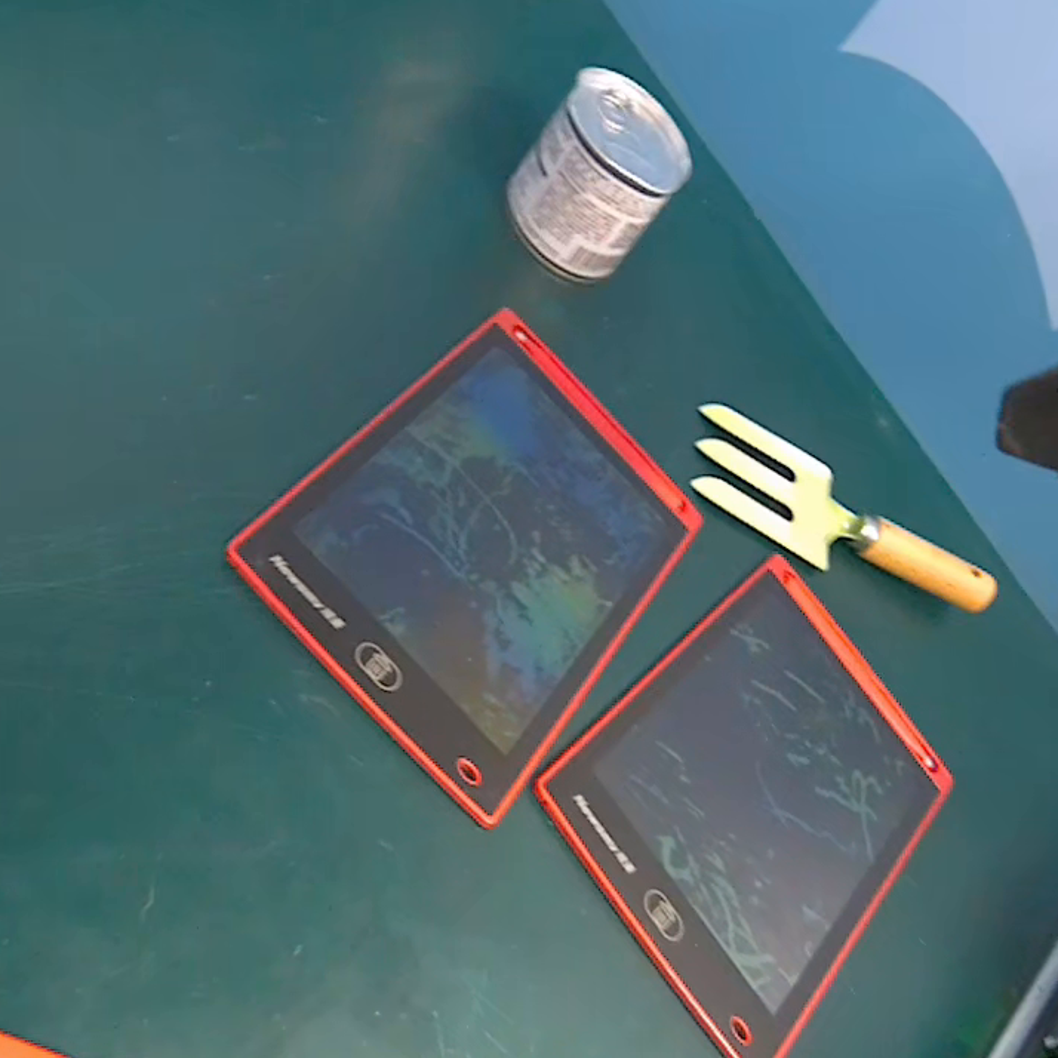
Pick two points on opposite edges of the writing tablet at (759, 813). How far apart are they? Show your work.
Real size ≈ 14.2 cm
Edge pixels: (650, 673), (857, 938)
Size in the image = √((857 − 650)² + (938 − 673)²) = 336 px
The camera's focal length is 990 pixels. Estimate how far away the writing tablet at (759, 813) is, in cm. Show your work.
Depth = focal length × real size / size in the image = 990 × 14.2 / 336 = 41.8 cm
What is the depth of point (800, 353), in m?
0.607
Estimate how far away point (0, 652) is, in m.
0.322
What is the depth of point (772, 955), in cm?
41.7
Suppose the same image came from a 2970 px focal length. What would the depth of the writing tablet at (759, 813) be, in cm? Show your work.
Depth = focal length × real size / size in the image = 2970 × 14.2 / 336 = 125.5 cm
